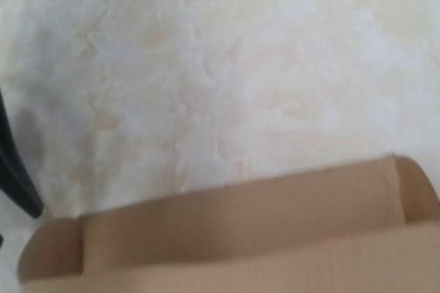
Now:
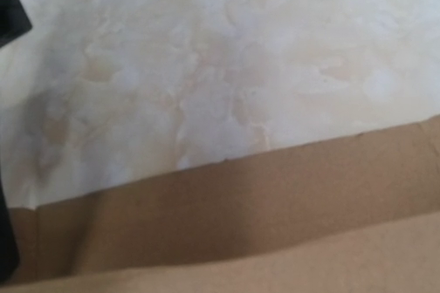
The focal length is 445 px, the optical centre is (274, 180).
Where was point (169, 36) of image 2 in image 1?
[161, 89]
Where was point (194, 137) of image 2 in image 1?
[189, 171]
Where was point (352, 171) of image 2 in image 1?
[310, 189]
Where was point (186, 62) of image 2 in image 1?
[177, 111]
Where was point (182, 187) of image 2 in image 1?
[184, 211]
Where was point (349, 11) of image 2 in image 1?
[303, 61]
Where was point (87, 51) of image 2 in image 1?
[95, 104]
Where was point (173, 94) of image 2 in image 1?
[169, 138]
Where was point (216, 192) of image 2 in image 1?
[211, 212]
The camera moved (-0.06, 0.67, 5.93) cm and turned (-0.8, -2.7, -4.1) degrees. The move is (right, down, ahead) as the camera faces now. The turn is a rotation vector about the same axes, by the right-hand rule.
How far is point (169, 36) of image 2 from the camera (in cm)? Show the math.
Same point in image 1: (161, 89)
Lens distortion: too large to triangulate
Estimated depth: about 21.3 cm
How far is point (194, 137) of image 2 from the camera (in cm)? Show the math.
Same point in image 1: (189, 171)
Lens distortion: small
With the camera's turn undone = (189, 171) rotated by (0.8, 2.7, 4.1) degrees = (212, 160)
Parallax in y = 160 - 137 = 23 px
Pixels from centre = 160 - 180 = -20 px
Depth = (focal length * move down - pixels from centre * move ahead) / parallax = (445 * 0.67 - (-20) * 5.93) / 23 = (298.15 - (-118.6)) / 23 = 416.75 / 23 = 18.1 cm
